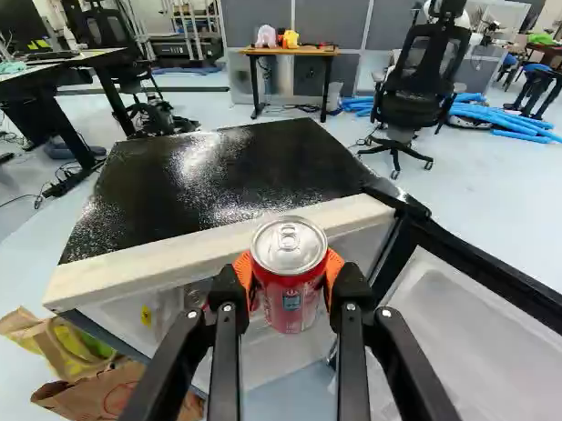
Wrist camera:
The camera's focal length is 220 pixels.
How far into the scene is the spot at pixel (377, 30), counting from the camera? (Unit: metres) Tell me briefly.

2.529 m or so.

does the spot at pixel (224, 342) sit closer to the lens than the spot at pixel (297, 187) does
Yes or no?

Yes

How far is the spot at pixel (63, 335) from me, looking through this camera? (Unit: metres) Tell me briefly.

I'd say 0.721 m.

what is distance between the spot at pixel (377, 30) and the spot at pixel (63, 335)
(Unit: metres) Tell me briefly.

Close to 3.612 m.

Who's closer to the camera, the spot at pixel (331, 371) or the spot at pixel (459, 118)? Tell me briefly.

The nearer one is the spot at pixel (331, 371).

I'd like the distance from the camera to the spot at pixel (444, 280). (Unit: metres) Tell me briefly.

Around 0.279 m.

Checking: how far is the spot at pixel (459, 118) from the spot at pixel (444, 280)? (Unit: metres) Tell me briefly.

About 3.163 m, straight-line.

